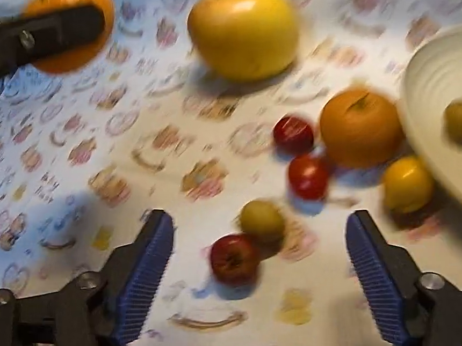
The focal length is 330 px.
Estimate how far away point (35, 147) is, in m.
0.29
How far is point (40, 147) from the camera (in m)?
0.29
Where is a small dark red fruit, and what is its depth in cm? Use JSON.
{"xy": [234, 258], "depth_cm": 14.8}
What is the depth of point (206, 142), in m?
0.24
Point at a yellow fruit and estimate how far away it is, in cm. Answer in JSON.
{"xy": [243, 28], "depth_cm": 23.2}
